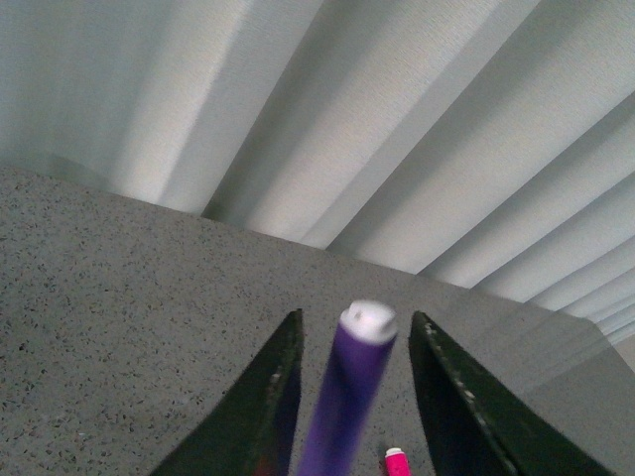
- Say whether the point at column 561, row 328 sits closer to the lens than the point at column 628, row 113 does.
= no
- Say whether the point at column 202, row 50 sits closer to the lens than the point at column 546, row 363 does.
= yes
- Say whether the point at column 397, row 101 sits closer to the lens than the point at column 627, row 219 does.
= yes
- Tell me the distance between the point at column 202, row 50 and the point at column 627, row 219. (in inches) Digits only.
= 24.7
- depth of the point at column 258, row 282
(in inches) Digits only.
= 14.5
